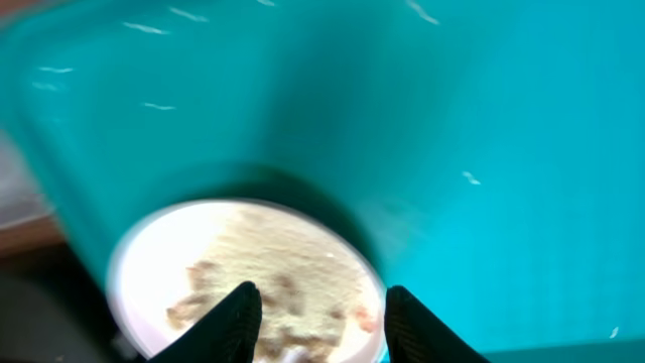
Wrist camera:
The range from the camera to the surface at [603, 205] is 0.187 metres.
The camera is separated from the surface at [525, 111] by 0.170 metres.
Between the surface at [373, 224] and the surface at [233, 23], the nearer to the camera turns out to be the surface at [233, 23].
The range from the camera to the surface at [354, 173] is 0.192 metres.
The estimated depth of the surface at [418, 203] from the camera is 0.196 metres.
